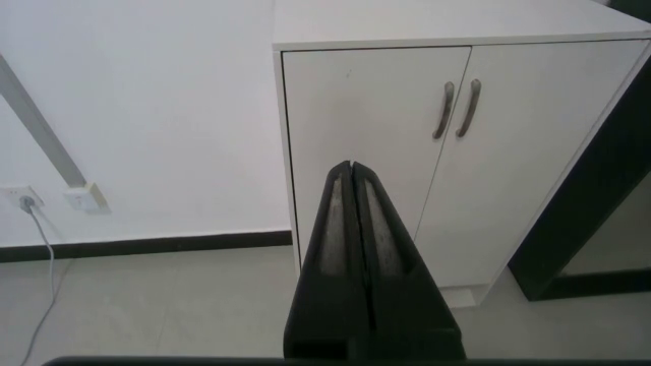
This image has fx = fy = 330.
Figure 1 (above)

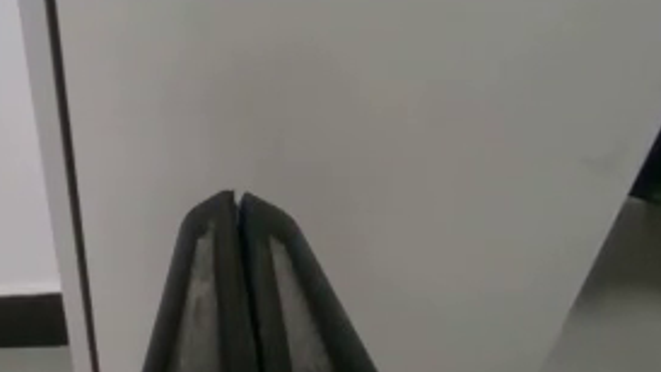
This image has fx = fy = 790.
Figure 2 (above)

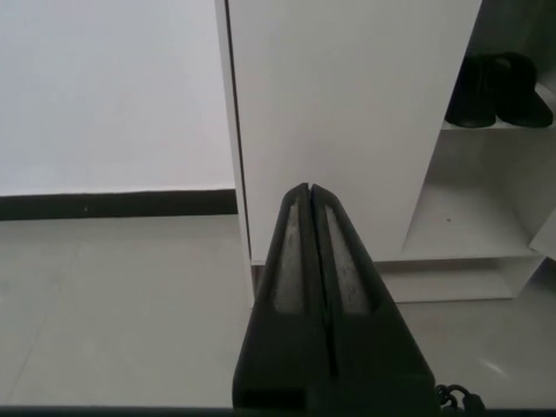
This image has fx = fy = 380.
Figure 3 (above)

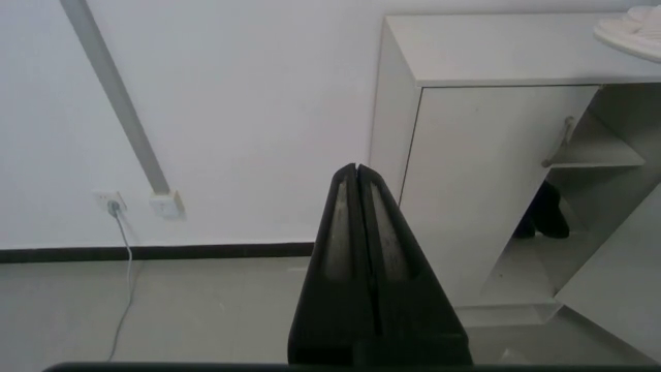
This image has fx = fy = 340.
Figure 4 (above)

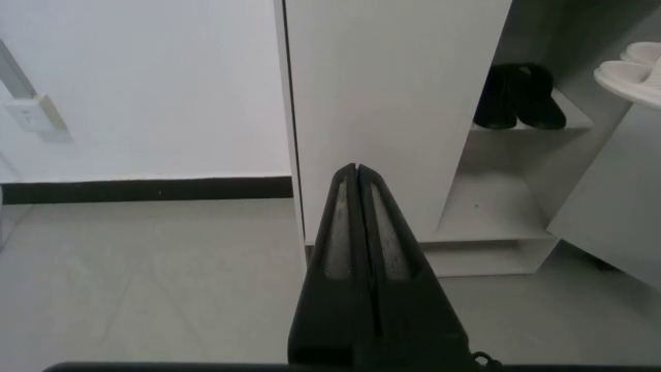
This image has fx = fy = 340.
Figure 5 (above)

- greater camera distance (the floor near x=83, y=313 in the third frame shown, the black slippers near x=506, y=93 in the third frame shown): The floor.
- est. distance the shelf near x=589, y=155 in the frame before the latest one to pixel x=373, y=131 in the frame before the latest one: 40.7 cm.
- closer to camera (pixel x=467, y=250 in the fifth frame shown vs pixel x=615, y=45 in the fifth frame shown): Pixel x=615, y=45 in the fifth frame shown.
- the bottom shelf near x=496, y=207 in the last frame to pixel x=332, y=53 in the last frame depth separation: 30.4 cm.
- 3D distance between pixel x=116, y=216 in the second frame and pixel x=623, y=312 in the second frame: 48.3 cm.
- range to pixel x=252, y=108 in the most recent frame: 70.9 cm.
